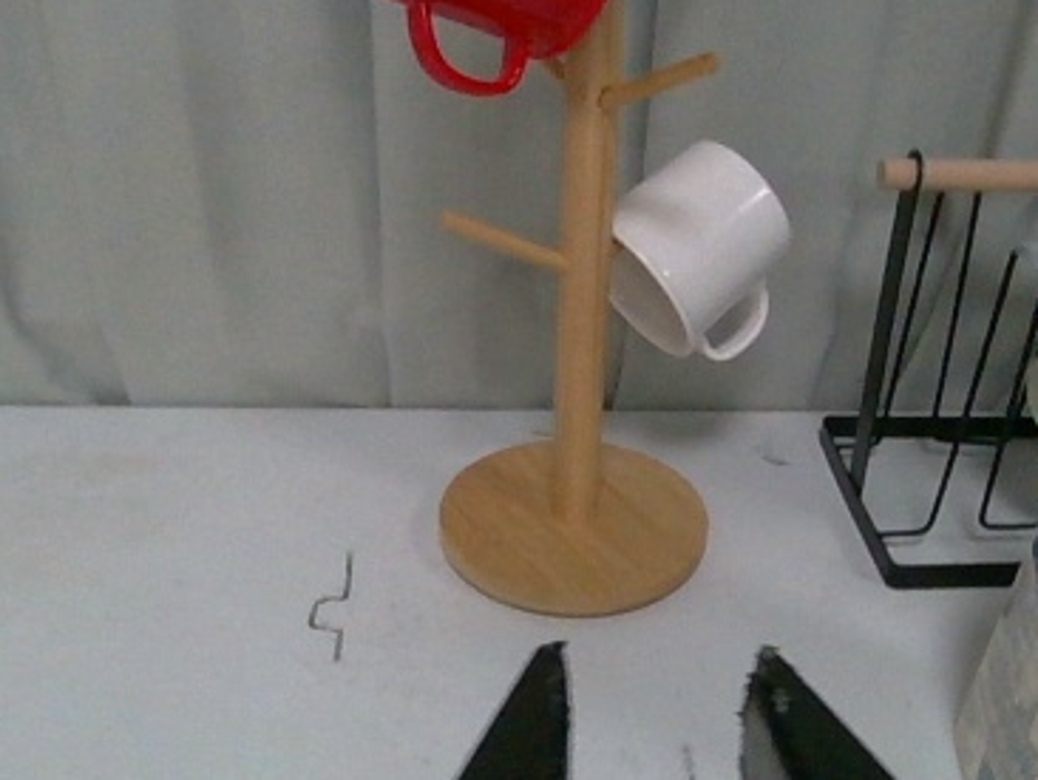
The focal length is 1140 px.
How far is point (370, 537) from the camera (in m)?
0.54
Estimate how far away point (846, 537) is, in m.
0.54
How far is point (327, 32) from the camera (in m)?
0.50
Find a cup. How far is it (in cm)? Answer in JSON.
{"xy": [699, 231], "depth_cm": 46.2}
